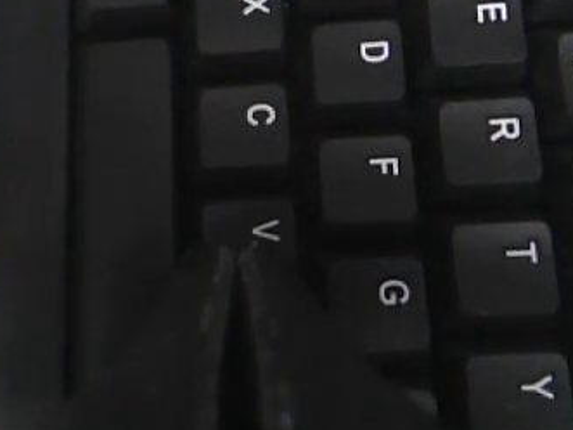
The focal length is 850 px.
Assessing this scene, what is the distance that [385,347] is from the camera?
13.0cm

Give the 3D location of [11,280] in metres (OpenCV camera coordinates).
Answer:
(-0.044, 0.010, 0.137)

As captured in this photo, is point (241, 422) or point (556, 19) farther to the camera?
point (556, 19)

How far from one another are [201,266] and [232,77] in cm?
4.1

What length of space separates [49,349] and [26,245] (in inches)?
0.66

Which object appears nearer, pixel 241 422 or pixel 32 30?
pixel 241 422

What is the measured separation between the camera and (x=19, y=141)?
0.459ft

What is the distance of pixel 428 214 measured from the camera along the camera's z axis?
0.436 feet

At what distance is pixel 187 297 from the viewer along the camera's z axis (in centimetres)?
9.9

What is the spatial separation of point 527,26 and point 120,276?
76 mm

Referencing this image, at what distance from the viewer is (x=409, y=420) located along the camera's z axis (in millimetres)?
76

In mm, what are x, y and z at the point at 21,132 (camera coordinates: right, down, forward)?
(-44, -14, 140)

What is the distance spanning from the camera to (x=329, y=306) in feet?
0.428

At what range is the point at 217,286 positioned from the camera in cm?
10.2

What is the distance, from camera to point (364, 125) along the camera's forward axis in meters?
0.136

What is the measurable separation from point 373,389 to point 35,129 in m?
0.082

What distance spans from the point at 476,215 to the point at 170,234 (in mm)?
47

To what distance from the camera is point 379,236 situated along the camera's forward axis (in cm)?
13.2

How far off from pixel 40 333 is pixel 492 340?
0.069m

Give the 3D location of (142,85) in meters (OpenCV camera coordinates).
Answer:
(-0.023, -0.021, 0.137)
